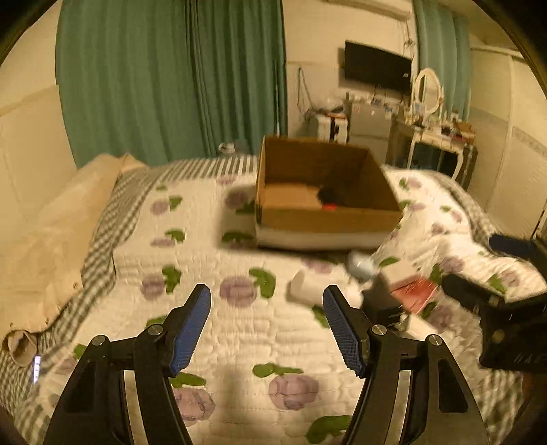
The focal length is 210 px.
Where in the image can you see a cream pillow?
(51, 239)

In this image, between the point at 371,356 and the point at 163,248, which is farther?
the point at 163,248

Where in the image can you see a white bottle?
(307, 291)

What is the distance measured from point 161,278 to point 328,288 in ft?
0.815

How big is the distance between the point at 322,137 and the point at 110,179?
153.3cm

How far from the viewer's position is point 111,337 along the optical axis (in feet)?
0.606

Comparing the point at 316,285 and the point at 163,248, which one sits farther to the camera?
the point at 163,248

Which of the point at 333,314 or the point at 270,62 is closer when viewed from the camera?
the point at 333,314

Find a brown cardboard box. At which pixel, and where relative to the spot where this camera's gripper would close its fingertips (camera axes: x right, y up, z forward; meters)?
(328, 219), offset (0.082, 0.054, 0.136)

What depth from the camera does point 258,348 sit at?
204 mm

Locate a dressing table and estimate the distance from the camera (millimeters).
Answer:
(434, 144), 1320 millimeters

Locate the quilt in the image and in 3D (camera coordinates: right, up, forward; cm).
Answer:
[204,267], at (-8.2, -4.5, 27.5)

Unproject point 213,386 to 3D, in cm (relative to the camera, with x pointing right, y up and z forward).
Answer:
(-4.5, -13.3, 14.6)

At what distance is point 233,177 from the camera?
1.518 ft

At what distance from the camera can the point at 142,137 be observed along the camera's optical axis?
3.555ft

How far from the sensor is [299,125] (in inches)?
73.81

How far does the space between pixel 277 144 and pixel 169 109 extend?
149.1cm

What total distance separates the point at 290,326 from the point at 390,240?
0.816ft

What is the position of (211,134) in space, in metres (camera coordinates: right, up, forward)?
(-0.574, 1.058, 2.008)

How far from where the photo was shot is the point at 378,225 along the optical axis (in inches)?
10.64

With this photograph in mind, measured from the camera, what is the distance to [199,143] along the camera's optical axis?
1.975 meters

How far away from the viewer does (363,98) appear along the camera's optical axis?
140.5cm
